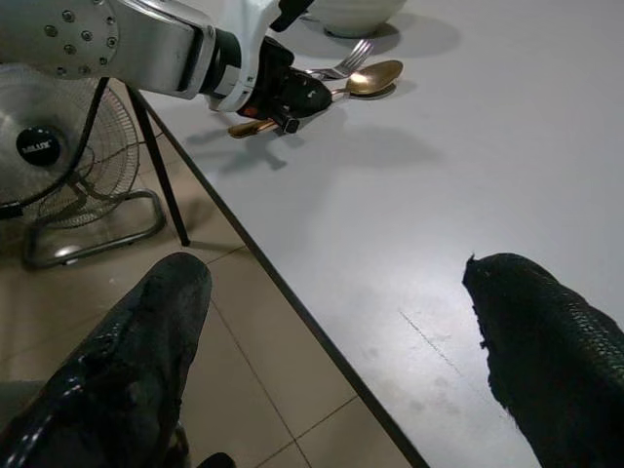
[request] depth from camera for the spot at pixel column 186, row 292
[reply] 0.085 m
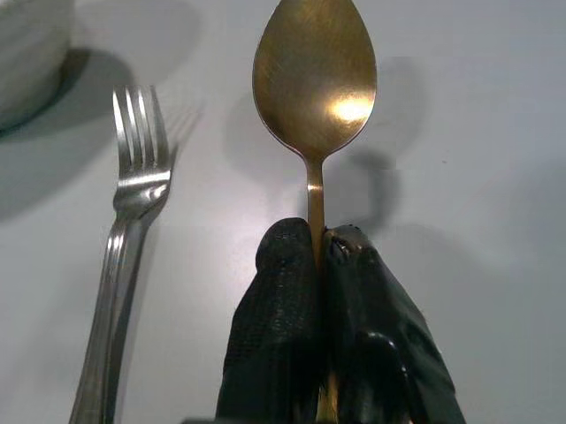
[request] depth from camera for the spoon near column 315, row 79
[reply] 0.116 m
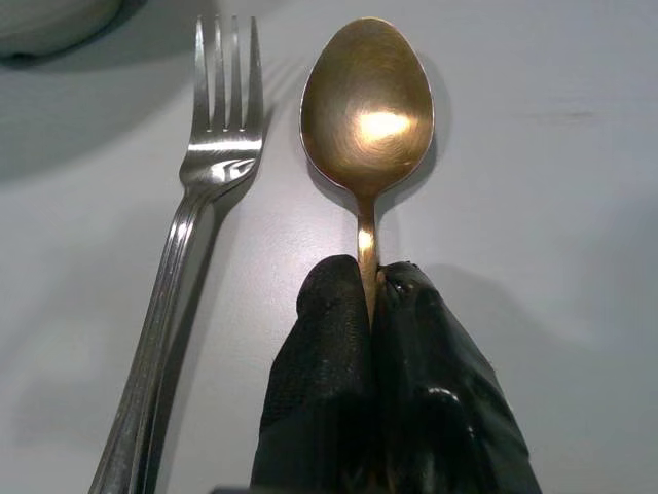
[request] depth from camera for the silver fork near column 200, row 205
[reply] 0.120 m
